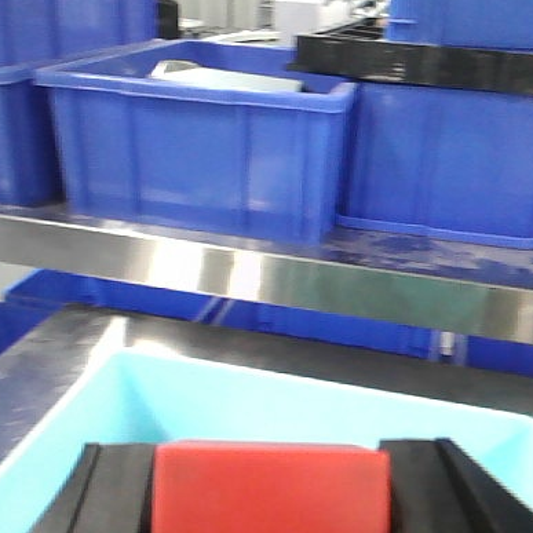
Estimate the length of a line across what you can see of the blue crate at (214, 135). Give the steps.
Real span ≈ 33.3 cm
Edges: (55, 115), (343, 152)
Apparent span = √((343 − 55)² + (152 − 115)²) = 290 px
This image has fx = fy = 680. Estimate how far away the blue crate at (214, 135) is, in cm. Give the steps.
Distance from the camera = focal length × real span / apparent span = 680 × 33.3 / 290 = 78.1 cm
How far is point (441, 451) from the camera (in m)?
0.109
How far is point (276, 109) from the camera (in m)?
0.721
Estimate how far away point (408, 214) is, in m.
0.835
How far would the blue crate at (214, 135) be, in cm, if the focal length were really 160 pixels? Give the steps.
Distance from the camera = focal length × real span / apparent span = 160 × 33.3 / 290 = 18.4 cm
